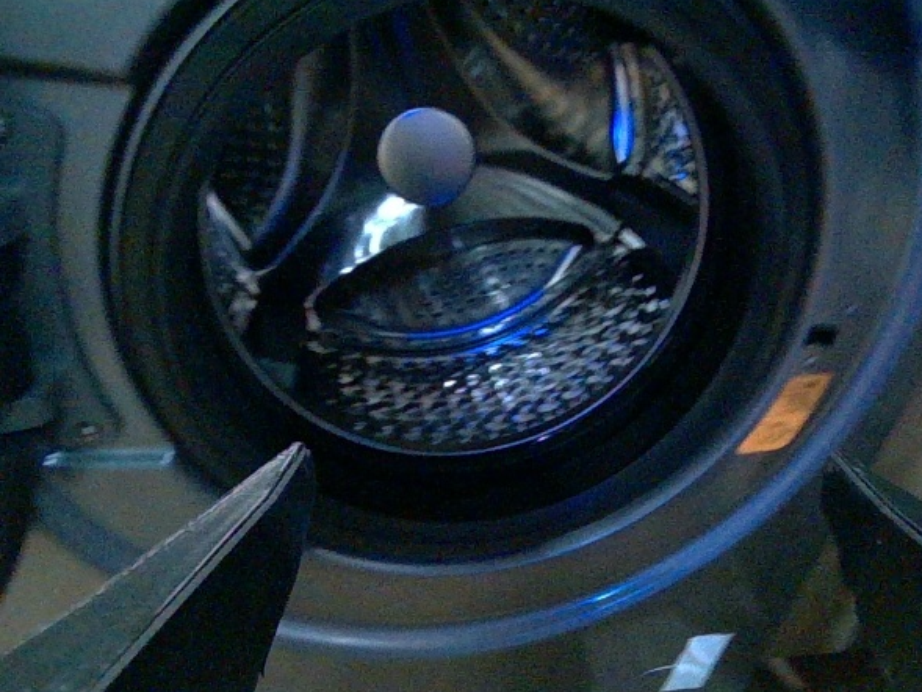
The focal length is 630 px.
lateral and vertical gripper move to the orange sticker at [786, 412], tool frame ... 0.161 m to the right, 0.150 m down.
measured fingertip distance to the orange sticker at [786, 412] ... 0.315 m.
